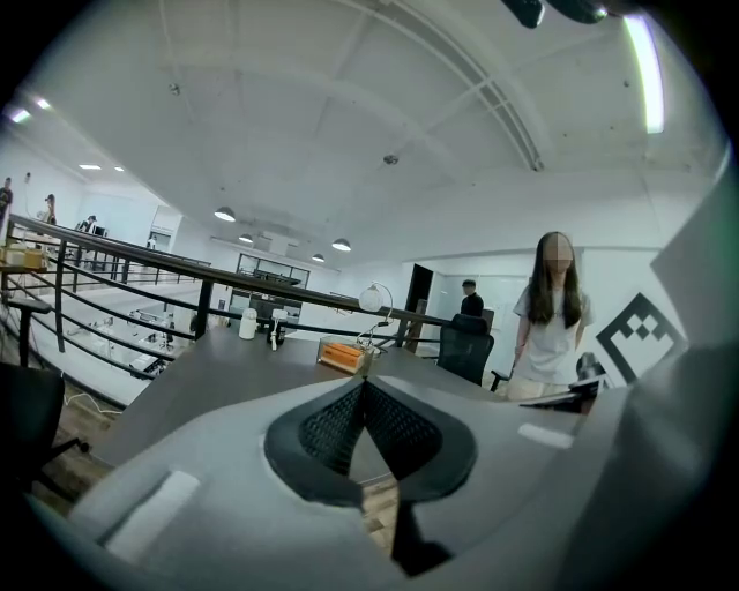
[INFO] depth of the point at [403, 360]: 1.0 meters
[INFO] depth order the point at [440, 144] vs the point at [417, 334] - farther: the point at [417, 334]
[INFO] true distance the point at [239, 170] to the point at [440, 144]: 4.1 meters
